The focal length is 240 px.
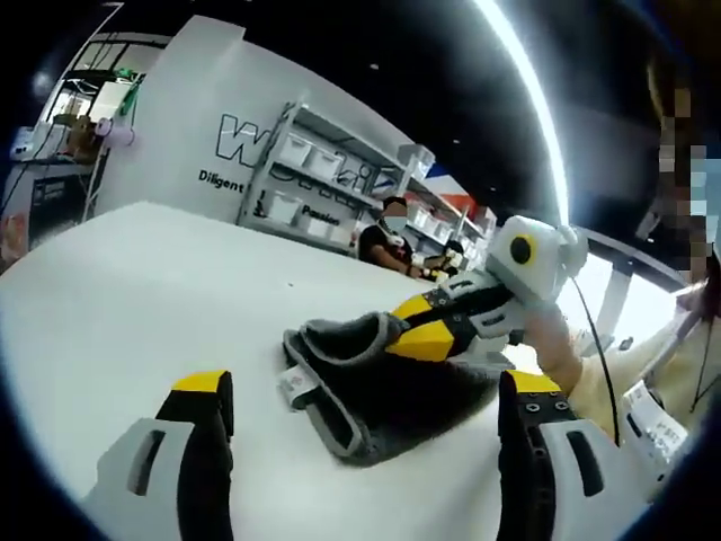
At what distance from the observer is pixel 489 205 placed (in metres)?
5.06

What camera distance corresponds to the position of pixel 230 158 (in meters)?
2.01

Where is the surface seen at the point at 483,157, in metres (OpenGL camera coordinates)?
(1.902, 1.804, -3.180)

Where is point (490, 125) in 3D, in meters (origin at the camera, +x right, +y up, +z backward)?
(1.622, 1.863, -2.360)

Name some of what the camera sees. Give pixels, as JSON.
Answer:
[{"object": "white table", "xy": [135, 293]}]

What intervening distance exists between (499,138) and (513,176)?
1077mm

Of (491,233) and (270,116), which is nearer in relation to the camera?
(270,116)

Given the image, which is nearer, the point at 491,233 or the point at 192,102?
the point at 192,102

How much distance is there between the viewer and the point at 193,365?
14.6 centimetres

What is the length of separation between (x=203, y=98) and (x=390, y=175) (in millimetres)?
2639

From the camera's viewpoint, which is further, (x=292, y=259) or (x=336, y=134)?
(x=336, y=134)

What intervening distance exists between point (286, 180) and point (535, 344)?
2755mm

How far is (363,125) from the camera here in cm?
278.4

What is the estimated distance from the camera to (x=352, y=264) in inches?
42.11

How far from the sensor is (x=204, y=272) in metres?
0.33

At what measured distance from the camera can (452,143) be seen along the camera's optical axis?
3163mm

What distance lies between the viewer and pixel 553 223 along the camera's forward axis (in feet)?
13.59

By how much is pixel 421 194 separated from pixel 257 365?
365.1 centimetres
